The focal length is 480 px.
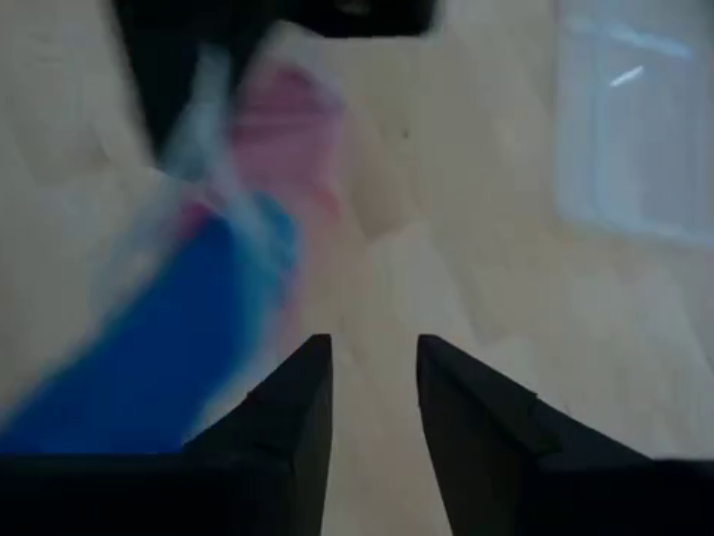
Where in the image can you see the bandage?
[170, 350]

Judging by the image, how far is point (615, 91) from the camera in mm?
394

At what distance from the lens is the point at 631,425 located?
366mm

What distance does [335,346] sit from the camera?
31.1 cm

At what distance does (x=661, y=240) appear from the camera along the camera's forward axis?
392 millimetres

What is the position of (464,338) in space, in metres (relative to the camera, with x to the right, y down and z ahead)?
(0.073, 0.048, 0.337)

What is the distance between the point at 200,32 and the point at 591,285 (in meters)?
0.34

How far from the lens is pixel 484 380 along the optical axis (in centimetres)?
8.2

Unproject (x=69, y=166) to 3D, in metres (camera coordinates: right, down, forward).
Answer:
(-0.170, -0.060, 0.275)

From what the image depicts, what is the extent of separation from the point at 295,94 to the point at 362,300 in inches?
5.62

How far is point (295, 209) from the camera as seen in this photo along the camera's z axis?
312 mm

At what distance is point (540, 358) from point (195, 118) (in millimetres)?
307

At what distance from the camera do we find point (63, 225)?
10.69 inches

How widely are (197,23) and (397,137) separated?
0.24 m

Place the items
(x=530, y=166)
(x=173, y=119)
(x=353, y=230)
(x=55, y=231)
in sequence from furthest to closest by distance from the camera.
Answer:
(x=530, y=166) → (x=353, y=230) → (x=55, y=231) → (x=173, y=119)

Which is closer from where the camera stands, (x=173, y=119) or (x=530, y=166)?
(x=173, y=119)

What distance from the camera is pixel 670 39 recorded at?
41.5 centimetres

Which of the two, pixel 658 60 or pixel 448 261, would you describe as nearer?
pixel 448 261
